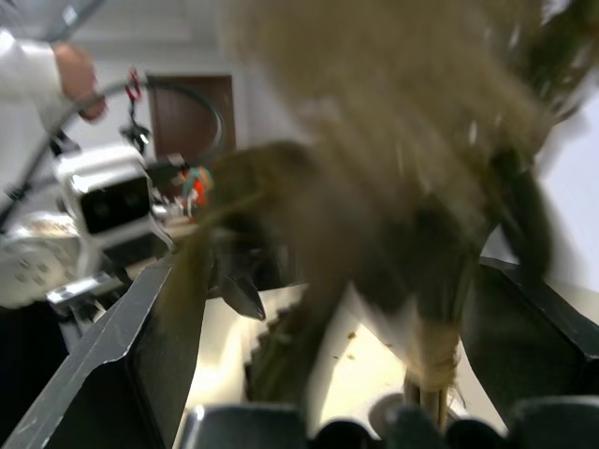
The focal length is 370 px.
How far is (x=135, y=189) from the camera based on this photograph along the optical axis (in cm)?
22.1

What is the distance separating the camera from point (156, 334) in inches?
2.60

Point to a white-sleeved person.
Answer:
(42, 76)

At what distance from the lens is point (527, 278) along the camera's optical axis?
2.92 inches

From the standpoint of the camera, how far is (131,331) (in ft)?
0.205

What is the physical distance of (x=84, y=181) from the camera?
0.687ft

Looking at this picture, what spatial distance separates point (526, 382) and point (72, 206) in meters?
0.234

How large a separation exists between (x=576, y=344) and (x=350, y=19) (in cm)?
7.7

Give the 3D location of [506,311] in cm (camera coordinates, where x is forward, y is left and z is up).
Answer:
(7.6, -4.4, -1.8)

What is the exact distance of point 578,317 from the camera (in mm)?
67

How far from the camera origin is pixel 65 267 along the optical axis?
0.944 ft

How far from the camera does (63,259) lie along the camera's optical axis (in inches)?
11.31

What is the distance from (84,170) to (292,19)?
6.95 inches

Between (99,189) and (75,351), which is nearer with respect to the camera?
(75,351)

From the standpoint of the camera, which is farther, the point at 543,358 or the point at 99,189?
the point at 99,189

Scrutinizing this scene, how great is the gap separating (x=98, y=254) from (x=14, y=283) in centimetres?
13.7

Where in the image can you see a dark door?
(192, 117)

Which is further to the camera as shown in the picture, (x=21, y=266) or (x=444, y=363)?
(x=21, y=266)

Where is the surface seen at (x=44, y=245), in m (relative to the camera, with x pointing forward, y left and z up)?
(0.284, 0.195, -0.016)
